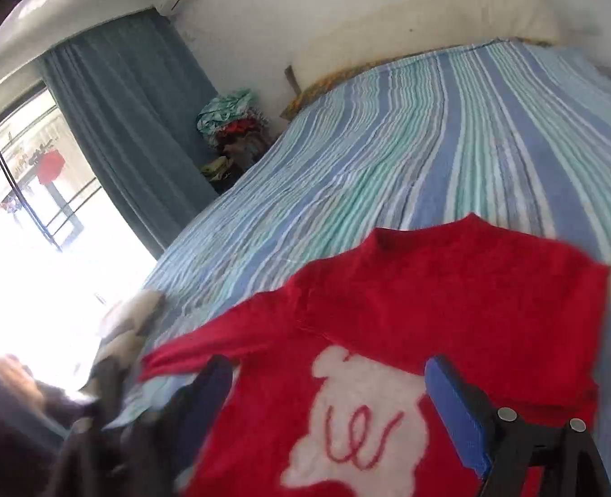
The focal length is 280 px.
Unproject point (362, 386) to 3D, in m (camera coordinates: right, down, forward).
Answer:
(0.046, 0.112, 0.205)

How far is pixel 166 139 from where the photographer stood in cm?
170.1

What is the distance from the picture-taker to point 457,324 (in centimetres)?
19.9

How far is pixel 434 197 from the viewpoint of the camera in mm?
360

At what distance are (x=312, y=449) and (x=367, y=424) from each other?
0.163 feet

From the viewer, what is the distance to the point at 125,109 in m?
1.448

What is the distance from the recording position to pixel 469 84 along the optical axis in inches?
31.72

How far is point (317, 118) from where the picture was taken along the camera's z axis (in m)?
1.322

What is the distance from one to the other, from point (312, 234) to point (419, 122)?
572mm

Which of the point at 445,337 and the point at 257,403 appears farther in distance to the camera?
the point at 257,403

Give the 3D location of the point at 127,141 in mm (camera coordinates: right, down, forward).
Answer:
(-1190, -752, 1501)

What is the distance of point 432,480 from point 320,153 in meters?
0.992

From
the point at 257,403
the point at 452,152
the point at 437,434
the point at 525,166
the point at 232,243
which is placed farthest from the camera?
the point at 232,243

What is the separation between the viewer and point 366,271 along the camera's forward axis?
1.037ft

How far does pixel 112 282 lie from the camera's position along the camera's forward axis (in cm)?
168.1

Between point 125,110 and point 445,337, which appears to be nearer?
point 445,337

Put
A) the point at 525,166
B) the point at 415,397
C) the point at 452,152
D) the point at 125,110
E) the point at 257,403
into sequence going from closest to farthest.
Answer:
the point at 415,397
the point at 257,403
the point at 525,166
the point at 452,152
the point at 125,110

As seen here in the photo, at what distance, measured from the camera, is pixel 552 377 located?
4.60 inches

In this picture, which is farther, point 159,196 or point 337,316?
point 159,196

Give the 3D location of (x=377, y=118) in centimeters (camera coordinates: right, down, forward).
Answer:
(27.5, -53.1, 101.7)

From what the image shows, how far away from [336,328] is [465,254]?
153mm

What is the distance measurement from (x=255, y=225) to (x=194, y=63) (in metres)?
2.297

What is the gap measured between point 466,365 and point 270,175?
39.89 inches
